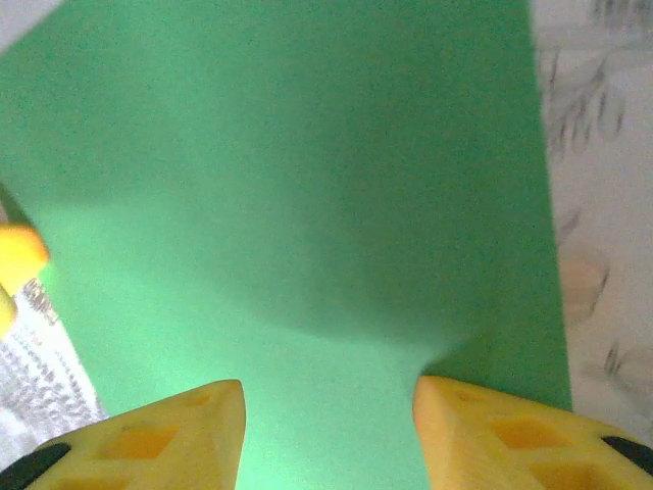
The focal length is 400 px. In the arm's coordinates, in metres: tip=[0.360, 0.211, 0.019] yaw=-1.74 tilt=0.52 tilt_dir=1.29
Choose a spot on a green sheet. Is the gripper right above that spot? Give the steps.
Green sheet: at (287, 198)
Where the gripper would land: (350, 375)
Gap right in the image ≈ -0.016 m
Gap up in the image ≈ 0.044 m
Image right, in the arm's axes = (cos(yaw), sin(yaw)) = (cos(-1.74), sin(-1.74)) = (-0.168, -0.986)
Image up, in the arm's axes = (-sin(yaw), cos(yaw)) = (0.986, -0.168)
Move = gap right × image right + gap up × image up = -0.016 × (-0.168, -0.986) + 0.044 × (0.986, -0.168) = (0.046, 0.008) m
Goal = tip + move = (0.360, 0.211) + (0.046, 0.008) = (0.406, 0.219) m
Length of the move = √(0.046² + 0.008²) = 0.047 m
Lined up (within 0.02 m)? 0.047 ≥ 0.02, so no
